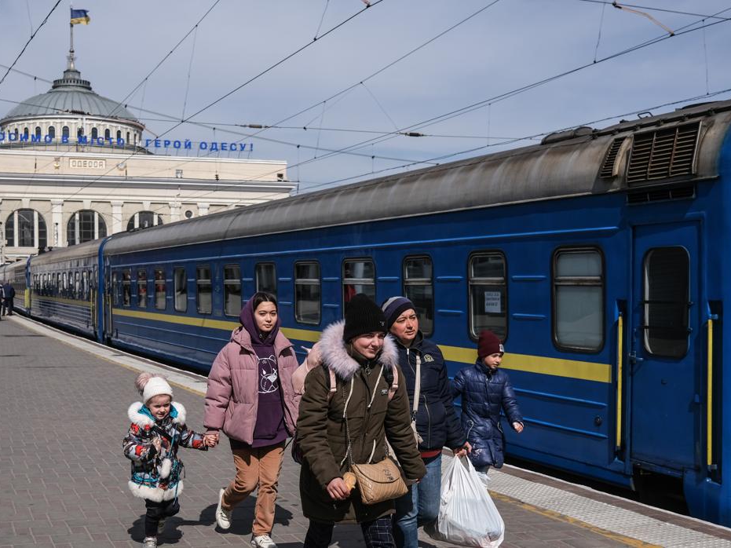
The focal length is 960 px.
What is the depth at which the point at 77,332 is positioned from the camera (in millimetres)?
33499

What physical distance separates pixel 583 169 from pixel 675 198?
3.51 ft

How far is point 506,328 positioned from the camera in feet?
29.4

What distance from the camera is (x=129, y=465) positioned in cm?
883

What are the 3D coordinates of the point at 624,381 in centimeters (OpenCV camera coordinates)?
(204, 85, 761)

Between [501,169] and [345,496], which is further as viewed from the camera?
[501,169]

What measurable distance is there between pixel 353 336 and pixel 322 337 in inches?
11.1

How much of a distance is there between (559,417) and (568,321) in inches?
32.6

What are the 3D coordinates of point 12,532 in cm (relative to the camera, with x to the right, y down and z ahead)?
(-242, 177, 652)

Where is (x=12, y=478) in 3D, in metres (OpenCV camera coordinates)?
(-3.07, 1.78, 8.29)

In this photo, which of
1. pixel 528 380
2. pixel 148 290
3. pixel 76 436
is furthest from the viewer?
pixel 148 290

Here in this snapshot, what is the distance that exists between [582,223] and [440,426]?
10.9ft

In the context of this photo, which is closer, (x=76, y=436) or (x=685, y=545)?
(x=685, y=545)

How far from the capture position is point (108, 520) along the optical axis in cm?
690

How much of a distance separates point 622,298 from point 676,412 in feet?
3.44

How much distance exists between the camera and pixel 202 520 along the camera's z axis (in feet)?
23.0

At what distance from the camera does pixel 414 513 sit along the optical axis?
17.4 feet

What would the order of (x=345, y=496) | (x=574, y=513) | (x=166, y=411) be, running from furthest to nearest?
1. (x=574, y=513)
2. (x=166, y=411)
3. (x=345, y=496)

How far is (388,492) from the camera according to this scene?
4.66m

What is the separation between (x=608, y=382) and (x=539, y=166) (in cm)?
211

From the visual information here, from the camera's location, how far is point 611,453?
303 inches

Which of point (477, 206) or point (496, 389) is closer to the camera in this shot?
point (496, 389)

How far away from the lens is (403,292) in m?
10.6
